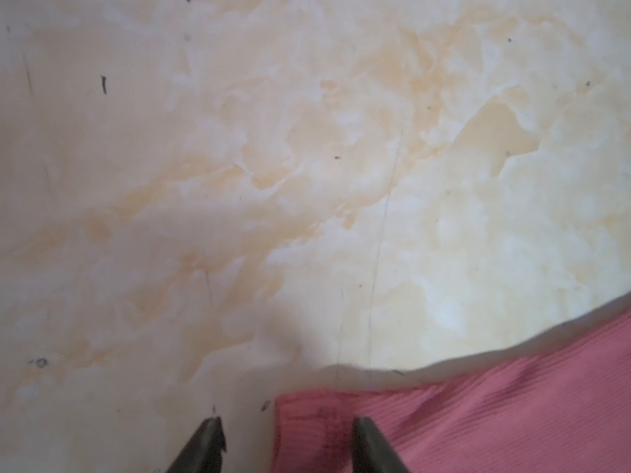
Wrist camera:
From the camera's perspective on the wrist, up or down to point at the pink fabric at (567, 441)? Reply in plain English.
Shift down.
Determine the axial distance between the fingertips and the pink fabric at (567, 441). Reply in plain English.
Roughly 0.7 in ahead of the tips.
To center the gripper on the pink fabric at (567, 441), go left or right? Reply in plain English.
Confirmed: right.
